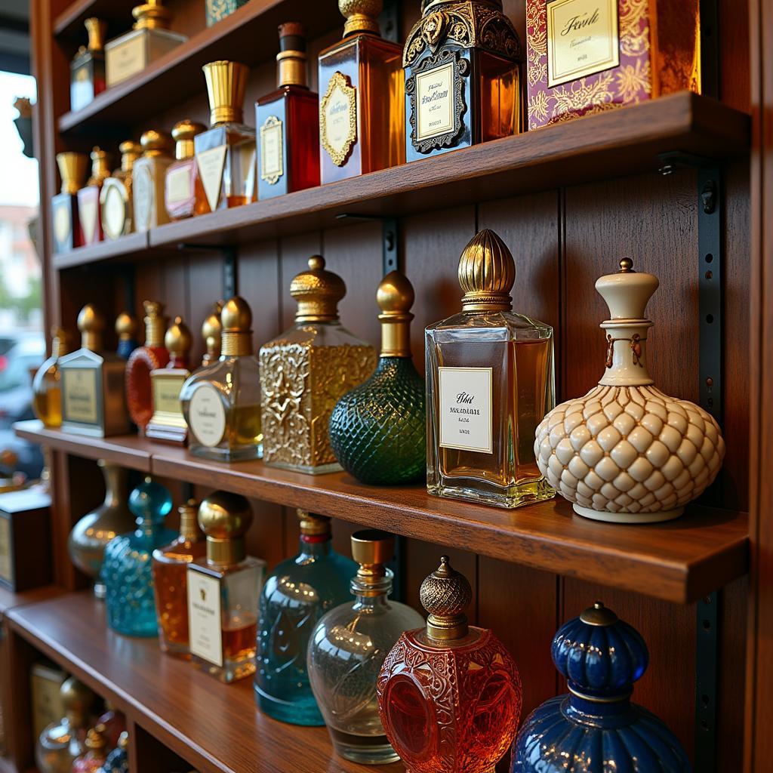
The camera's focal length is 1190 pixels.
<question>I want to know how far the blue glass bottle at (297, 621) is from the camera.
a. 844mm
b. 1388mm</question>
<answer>a</answer>
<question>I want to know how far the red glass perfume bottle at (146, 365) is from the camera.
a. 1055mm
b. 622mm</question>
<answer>a</answer>
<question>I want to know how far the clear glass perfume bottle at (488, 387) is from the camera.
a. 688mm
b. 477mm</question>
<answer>a</answer>
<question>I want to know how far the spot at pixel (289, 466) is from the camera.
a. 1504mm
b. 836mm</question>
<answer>b</answer>
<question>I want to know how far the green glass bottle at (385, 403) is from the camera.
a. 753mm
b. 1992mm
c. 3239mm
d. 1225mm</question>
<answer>a</answer>
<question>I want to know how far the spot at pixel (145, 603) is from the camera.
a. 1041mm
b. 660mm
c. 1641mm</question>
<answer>a</answer>
